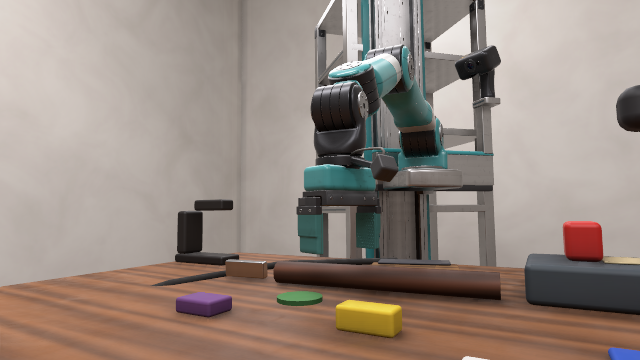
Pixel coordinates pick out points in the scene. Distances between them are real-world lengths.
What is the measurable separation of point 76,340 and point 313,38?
301.3 centimetres

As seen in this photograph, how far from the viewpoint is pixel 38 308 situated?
0.488 meters

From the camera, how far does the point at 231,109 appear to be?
3.304 m

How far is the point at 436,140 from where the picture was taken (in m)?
1.064

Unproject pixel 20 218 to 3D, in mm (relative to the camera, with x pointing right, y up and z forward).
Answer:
(-1470, -189, 1931)

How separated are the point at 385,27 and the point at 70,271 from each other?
2.029m

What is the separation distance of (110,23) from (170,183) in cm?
105.8

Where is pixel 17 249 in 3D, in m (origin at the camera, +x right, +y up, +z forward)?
(-1.472, -0.338, 1.914)

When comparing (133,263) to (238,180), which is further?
(238,180)

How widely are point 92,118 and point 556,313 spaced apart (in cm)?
246.5

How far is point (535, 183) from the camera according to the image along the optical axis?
7.480 ft

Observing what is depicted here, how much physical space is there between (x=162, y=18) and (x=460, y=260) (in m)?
2.567

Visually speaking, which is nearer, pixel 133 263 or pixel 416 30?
pixel 416 30

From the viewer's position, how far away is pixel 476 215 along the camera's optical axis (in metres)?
2.426

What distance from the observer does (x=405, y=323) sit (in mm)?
407

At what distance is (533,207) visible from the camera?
227.7cm

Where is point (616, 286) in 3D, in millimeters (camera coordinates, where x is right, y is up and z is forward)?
(327, -118, 434)

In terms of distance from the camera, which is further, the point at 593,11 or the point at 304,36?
the point at 304,36

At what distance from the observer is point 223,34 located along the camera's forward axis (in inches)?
128.42

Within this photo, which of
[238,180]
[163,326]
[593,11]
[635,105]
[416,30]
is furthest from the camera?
[238,180]

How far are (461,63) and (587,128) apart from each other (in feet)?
4.483

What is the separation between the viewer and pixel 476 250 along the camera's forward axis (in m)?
2.413

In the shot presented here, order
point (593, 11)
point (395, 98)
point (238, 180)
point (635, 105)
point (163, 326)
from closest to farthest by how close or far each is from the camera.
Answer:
point (163, 326) → point (635, 105) → point (395, 98) → point (593, 11) → point (238, 180)
